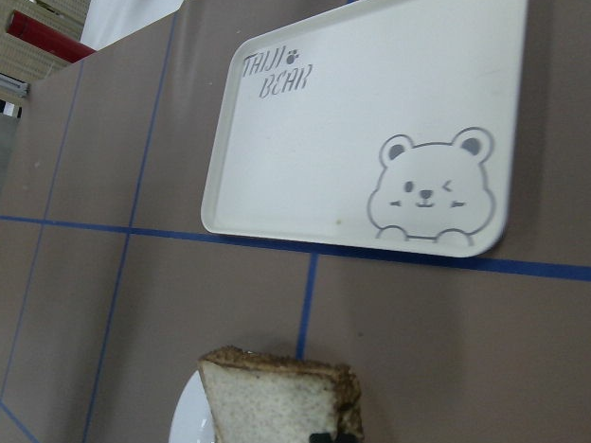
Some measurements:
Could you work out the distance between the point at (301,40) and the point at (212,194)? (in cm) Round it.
They're about 23cm apart.

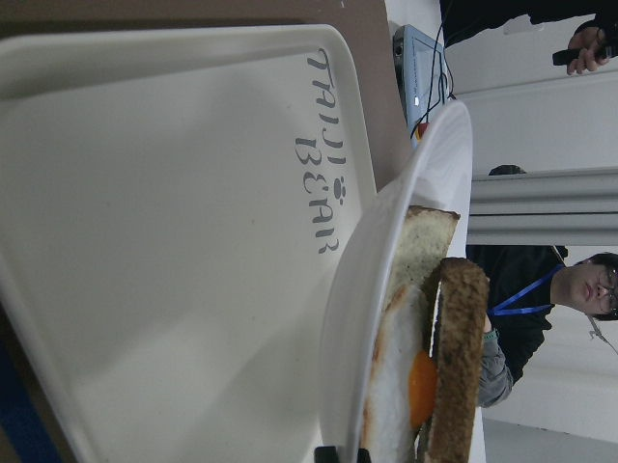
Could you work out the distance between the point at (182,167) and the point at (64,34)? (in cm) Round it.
They're about 6cm apart.

